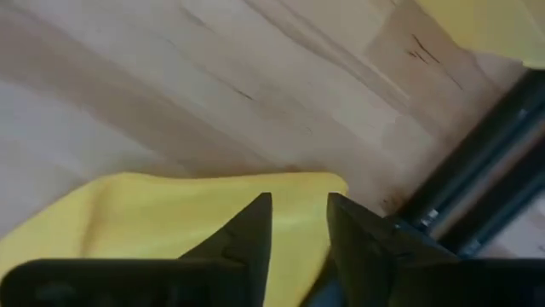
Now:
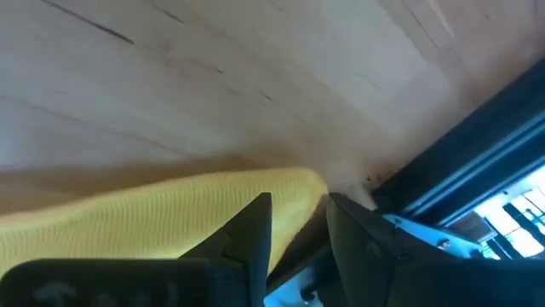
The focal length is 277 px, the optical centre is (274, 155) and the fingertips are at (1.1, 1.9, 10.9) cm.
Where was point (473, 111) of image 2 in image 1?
[451, 152]
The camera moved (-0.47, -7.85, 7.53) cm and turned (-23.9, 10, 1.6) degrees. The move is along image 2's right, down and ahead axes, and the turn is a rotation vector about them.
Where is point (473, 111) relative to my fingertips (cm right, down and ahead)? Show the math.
Same point in image 1: (451, 152)
Lens distortion: small
With the camera's turn undone = (451, 152) rotated by (23.9, -10, -1.6) degrees = (400, 30)
Disparity in y = 30 - 111 = -81 px
Pixels from centre = 30 - 155 = -125 px
Depth = (focal length * move down - pixels from centre * move ahead) / disparity = (277 * (-7.85) - (-125) * 7.53) / (-81) = (-2174.45 - (-941.25)) / (-81) = -1233.2 / (-81) = 15.2 cm
Right of the camera = (x - centre x) * depth / focal length = (473 - 274) * 15.2 / 277 = 10.9 cm
Down from the camera = (y - centre y) * depth / focal length = (111 - 155) * 15.2 / 277 = -2.4 cm
From the fingertips = (right, down, depth) - fingertips = (10.9, -2.4, 15.2) - (1.1, 1.9, 10.9) = (9.8, -4.3, 4.3) cm
Is that point where the fingertips would close? no
